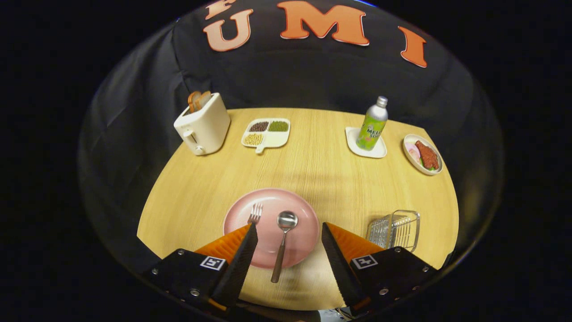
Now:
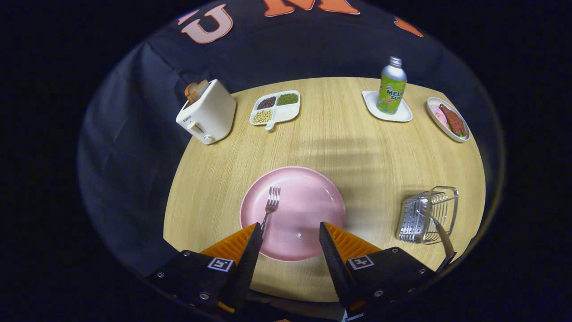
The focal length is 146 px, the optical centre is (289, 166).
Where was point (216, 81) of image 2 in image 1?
[218, 95]
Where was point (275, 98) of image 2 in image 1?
[267, 123]
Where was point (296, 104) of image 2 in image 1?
[286, 133]
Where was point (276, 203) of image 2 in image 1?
[258, 217]
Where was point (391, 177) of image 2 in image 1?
[361, 204]
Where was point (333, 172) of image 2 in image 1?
[310, 197]
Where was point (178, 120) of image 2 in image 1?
[176, 125]
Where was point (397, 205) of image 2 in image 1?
[365, 227]
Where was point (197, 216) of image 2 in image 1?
[177, 222]
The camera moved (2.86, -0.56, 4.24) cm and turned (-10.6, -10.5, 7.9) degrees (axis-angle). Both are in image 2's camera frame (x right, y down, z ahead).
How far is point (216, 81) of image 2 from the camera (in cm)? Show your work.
Match in image 1: (218, 95)
Lens distortion: too large to triangulate
Depth by eye ≈ 36.1 cm
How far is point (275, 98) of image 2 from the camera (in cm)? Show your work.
Match in image 1: (267, 123)
Lens distortion: too large to triangulate
Depth by eye ≈ 45.1 cm
